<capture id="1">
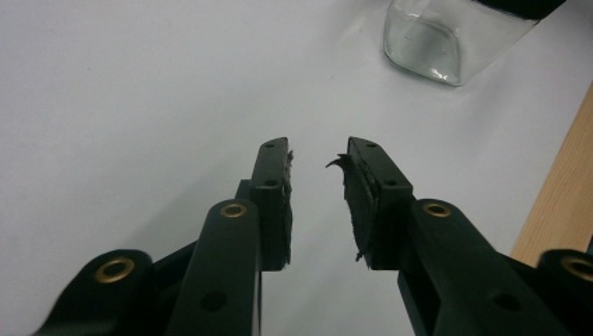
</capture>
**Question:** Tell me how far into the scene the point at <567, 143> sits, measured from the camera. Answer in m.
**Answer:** approximately 0.259 m

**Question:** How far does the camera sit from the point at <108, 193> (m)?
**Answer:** approximately 0.147 m

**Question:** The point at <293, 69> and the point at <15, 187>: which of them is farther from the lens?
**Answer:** the point at <293, 69>

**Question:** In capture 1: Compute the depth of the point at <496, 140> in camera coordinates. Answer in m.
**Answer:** approximately 0.226 m

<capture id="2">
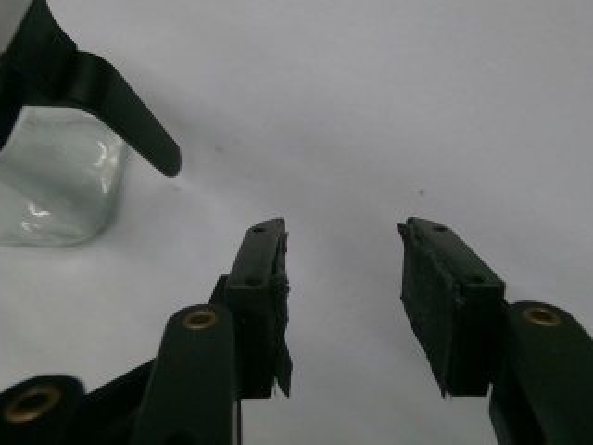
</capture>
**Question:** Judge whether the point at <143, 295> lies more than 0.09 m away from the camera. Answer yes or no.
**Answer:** yes

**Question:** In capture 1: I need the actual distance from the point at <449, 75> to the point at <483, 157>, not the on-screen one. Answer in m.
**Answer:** approximately 0.069 m

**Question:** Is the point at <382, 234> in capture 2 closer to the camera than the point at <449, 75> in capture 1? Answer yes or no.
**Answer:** yes

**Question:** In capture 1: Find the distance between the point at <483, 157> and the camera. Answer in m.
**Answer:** approximately 0.216 m

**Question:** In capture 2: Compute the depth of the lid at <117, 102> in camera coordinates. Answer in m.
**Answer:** approximately 0.135 m

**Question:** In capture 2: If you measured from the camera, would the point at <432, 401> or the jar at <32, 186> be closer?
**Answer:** the point at <432, 401>

